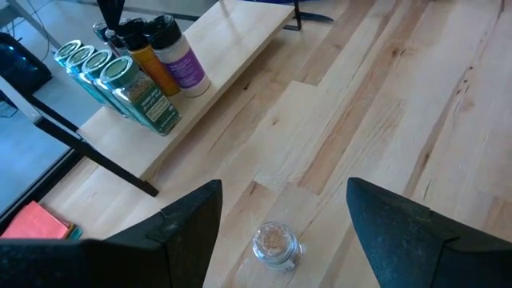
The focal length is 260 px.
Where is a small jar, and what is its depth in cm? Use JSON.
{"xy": [276, 245], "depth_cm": 23.2}
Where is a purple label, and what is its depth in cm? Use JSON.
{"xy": [186, 69], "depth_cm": 36.4}
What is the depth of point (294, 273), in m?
0.268
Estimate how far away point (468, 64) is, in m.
0.349
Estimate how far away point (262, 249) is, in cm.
23.2
